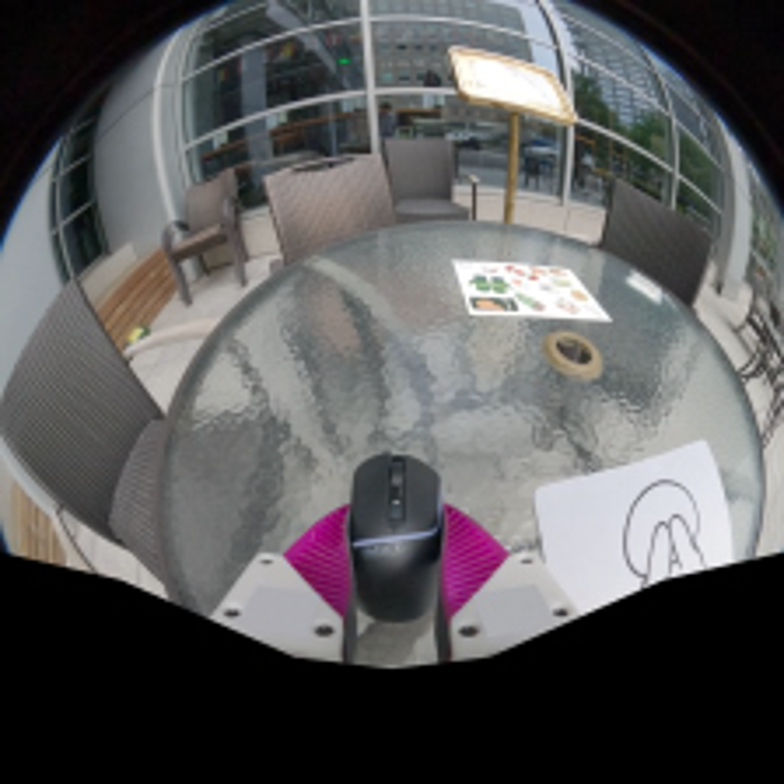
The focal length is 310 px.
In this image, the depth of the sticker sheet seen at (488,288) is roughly 39.3 cm.
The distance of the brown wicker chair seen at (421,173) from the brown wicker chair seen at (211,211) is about 179.9 cm.
